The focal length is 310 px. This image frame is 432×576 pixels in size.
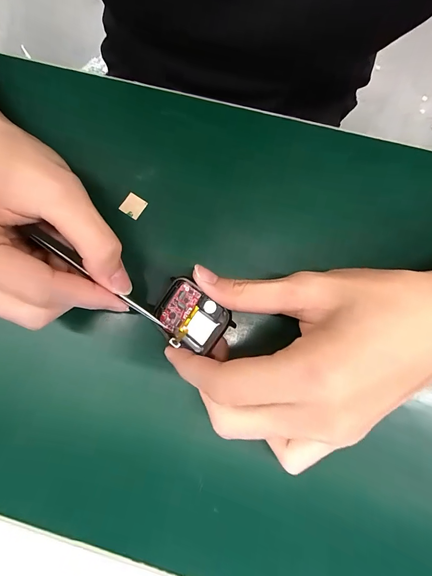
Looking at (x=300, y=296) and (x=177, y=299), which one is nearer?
(x=300, y=296)

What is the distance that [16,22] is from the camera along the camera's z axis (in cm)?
99.1

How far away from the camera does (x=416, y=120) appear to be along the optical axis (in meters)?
1.12

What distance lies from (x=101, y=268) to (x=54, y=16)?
157.1 centimetres

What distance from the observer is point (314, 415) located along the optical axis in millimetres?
144

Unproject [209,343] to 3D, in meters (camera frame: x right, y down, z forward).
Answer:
(-0.005, 0.032, 0.188)

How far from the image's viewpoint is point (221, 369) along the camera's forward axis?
0.16 m

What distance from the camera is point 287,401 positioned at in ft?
0.47

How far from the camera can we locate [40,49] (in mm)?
1087

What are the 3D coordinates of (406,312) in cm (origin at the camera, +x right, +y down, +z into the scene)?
(8.9, 1.0, 15.8)

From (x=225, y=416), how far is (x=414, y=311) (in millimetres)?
104

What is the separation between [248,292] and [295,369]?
0.05m

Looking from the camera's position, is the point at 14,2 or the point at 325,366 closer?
the point at 325,366

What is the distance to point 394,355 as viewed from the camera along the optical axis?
0.494ft

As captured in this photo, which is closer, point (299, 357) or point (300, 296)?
point (299, 357)

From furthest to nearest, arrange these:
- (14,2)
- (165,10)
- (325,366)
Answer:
(14,2) → (165,10) → (325,366)

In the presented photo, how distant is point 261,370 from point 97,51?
5.428 feet

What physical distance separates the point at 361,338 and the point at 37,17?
1.62 meters

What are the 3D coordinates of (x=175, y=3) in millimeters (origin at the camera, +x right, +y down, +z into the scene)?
(-46, -323, 312)

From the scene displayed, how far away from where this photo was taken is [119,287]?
0.563ft

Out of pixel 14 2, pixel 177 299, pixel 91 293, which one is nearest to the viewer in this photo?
pixel 91 293

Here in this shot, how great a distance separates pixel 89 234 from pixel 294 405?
125 millimetres

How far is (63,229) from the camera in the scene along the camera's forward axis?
0.491 feet
